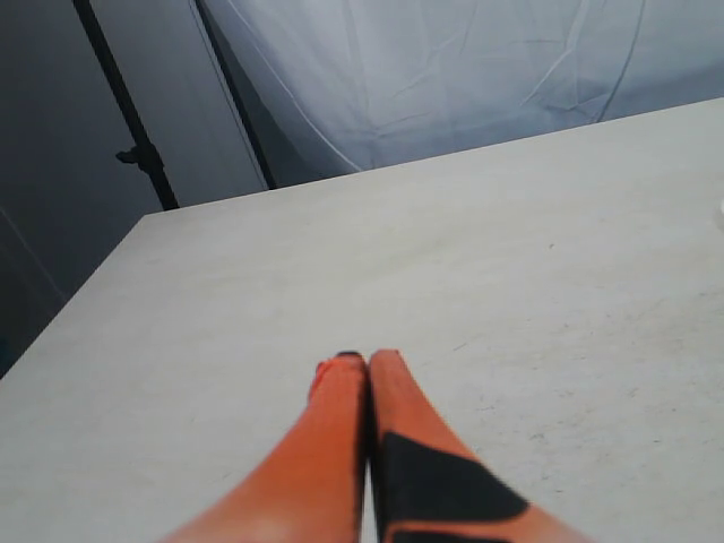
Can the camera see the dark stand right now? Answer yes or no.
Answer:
Yes
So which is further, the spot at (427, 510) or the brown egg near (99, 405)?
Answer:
Brown egg not found
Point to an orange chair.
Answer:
No orange chair in view
